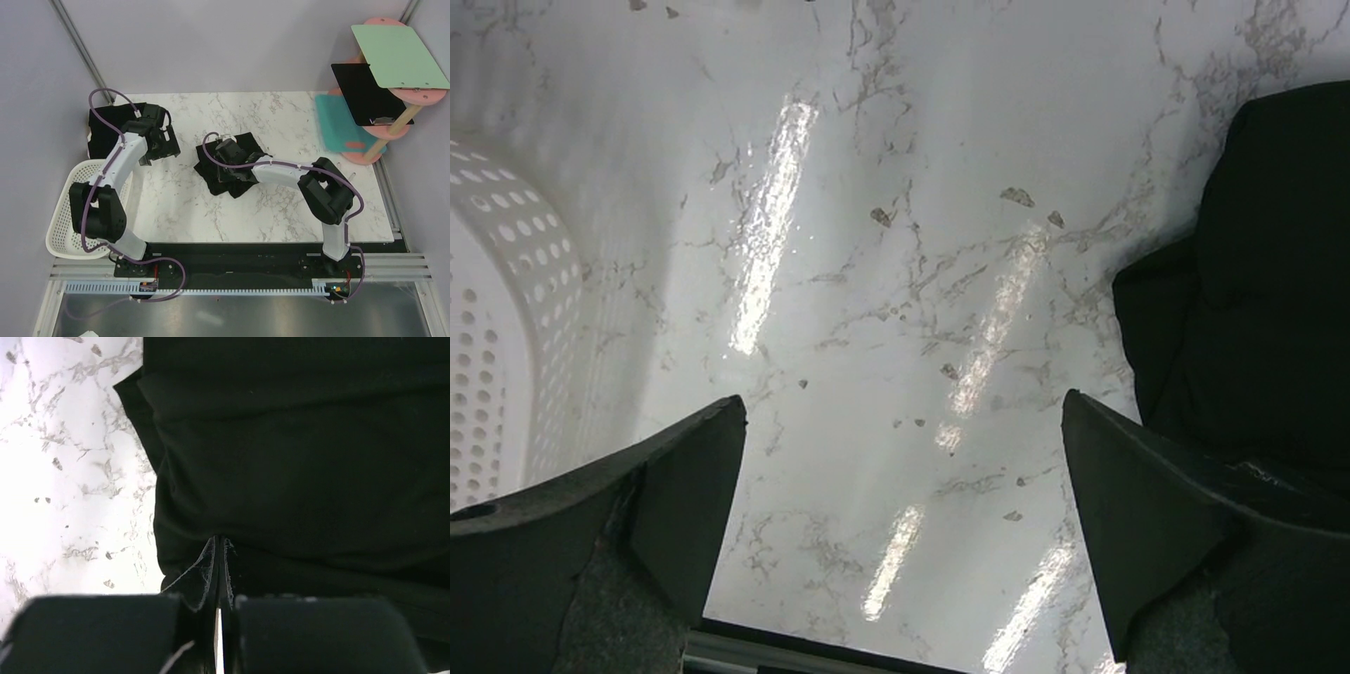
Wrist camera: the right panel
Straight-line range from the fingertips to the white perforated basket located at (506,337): 13cm.
